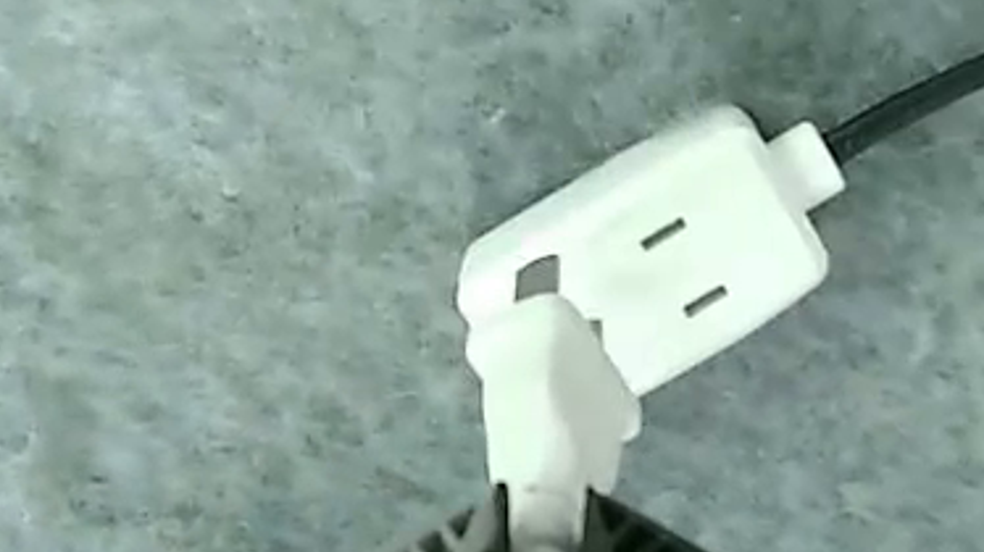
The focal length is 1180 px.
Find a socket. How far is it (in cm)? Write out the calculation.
Position in the image: (651, 253)
Edge pixels: (604, 164), (717, 350)
Span in the image = sqrt((717 - 604)^2 + (350 - 164)^2) = 218 px
Real span ≈ 3.3 cm
Distance = focal length * real span / span in the image = 1180 * 3.3 / 218 = 17.9 cm
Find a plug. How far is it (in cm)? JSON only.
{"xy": [548, 392], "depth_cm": 13.6}
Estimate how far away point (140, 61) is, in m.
0.176
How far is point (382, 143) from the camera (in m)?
0.182
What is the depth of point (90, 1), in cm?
17.3
